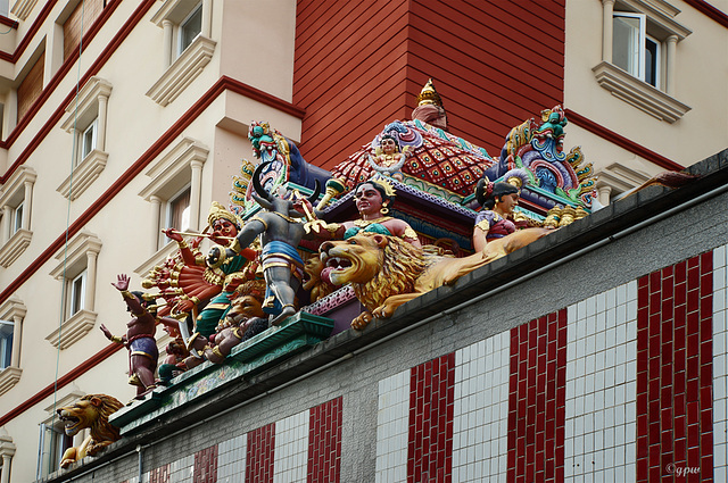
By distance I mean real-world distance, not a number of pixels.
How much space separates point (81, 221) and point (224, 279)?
34.1 feet

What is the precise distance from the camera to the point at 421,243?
1279cm

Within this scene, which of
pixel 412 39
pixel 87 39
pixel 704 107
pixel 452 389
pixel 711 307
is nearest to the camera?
pixel 711 307

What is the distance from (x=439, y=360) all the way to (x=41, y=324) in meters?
16.3

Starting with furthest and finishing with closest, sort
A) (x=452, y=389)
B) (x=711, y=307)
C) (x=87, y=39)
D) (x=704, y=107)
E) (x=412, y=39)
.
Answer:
1. (x=87, y=39)
2. (x=704, y=107)
3. (x=412, y=39)
4. (x=452, y=389)
5. (x=711, y=307)

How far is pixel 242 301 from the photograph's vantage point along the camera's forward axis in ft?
43.4

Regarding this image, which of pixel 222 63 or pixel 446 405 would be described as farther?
pixel 222 63

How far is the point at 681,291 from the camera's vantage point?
8.34 m

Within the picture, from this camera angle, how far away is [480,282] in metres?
10.0

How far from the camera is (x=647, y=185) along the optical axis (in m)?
8.80

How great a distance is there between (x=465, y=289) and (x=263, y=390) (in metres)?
2.95

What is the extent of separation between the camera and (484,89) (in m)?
18.5

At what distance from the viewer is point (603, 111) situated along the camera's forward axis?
20.1 m

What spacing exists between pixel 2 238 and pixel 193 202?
1095cm

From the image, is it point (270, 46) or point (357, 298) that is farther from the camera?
point (270, 46)

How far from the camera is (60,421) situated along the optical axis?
653 inches

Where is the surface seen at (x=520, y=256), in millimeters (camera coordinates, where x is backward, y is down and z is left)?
(-9664, 108, -1143)

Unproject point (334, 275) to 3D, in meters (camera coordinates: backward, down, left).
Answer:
(-10.97, 0.28, 0.24)

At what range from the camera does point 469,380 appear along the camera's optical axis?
991 cm

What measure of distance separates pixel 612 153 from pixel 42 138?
1290 cm

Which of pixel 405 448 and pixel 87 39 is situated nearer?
pixel 405 448

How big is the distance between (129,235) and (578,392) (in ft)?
46.1

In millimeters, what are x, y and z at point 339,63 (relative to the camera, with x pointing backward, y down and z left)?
(-19141, -2585, 354)
